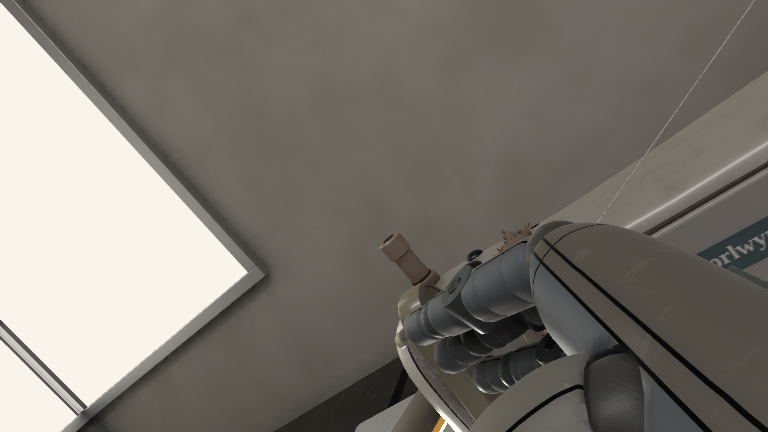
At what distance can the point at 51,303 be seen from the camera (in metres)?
1.394

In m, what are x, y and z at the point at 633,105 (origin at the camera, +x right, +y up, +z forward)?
(0.396, 0.175, 0.849)

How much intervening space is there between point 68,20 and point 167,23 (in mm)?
231

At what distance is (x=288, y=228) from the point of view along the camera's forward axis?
43.86 inches

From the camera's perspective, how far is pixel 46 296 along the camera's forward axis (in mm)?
1389

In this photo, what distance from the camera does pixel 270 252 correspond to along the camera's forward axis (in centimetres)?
114.9

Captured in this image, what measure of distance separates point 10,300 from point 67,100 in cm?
64.6

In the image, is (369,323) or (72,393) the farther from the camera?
(72,393)

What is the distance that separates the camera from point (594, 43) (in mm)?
832

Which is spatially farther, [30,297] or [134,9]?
[30,297]

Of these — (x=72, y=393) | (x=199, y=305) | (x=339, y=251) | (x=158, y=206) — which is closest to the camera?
(x=339, y=251)

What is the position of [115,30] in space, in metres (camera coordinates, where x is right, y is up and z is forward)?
(-0.529, 0.365, 1.054)

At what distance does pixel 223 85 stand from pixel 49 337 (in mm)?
929

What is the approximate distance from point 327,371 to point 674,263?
1.207m

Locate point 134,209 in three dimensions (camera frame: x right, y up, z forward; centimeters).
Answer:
(-56.0, 1.5, 120.1)

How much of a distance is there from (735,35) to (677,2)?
0.096m

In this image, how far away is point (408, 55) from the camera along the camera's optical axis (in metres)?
0.917

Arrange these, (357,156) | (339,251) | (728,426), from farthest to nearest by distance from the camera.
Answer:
(339,251) > (357,156) > (728,426)

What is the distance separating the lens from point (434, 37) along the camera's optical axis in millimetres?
894

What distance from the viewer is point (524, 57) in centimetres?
86.7

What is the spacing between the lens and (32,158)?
1228 millimetres

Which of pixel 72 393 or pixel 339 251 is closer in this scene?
pixel 339 251

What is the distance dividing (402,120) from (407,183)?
11.9cm
